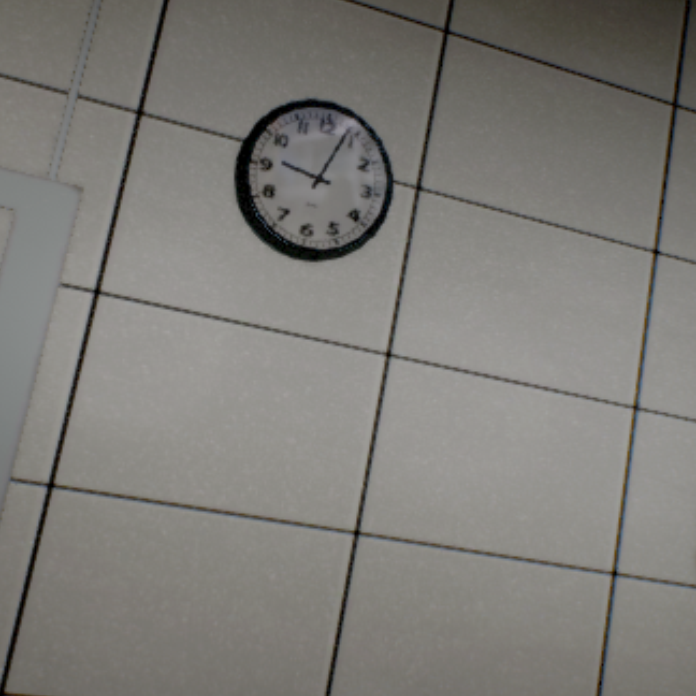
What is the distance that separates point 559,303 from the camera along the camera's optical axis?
216 centimetres

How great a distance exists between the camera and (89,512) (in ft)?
5.59

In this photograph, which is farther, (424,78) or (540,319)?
(540,319)

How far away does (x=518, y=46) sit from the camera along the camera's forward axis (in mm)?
2092

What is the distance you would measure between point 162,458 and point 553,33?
172 centimetres

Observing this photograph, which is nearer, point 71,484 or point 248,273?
point 71,484

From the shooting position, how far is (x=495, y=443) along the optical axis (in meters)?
2.09

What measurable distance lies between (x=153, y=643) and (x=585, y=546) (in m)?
1.25

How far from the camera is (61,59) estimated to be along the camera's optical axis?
64.1 inches

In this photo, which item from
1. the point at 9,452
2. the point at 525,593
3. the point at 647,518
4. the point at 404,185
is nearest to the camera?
the point at 9,452

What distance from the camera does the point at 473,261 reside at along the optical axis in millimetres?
2055

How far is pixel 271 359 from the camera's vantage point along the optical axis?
1.85m

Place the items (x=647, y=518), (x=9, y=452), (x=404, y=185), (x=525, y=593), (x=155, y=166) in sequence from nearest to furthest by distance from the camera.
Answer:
(x=9, y=452) → (x=155, y=166) → (x=404, y=185) → (x=525, y=593) → (x=647, y=518)

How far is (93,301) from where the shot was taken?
5.52 feet

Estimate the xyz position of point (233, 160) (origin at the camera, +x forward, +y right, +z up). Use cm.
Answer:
(180, -32, 52)

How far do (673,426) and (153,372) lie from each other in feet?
5.22

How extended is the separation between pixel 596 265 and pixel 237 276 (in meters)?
1.11

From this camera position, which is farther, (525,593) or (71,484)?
(525,593)

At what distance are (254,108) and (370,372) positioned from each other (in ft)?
2.62

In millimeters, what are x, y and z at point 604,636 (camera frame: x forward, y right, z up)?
(2228, 719, -814)

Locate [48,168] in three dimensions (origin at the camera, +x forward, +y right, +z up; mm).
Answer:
(1631, -769, 460)

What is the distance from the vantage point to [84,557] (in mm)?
1703

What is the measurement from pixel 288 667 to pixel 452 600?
485 mm
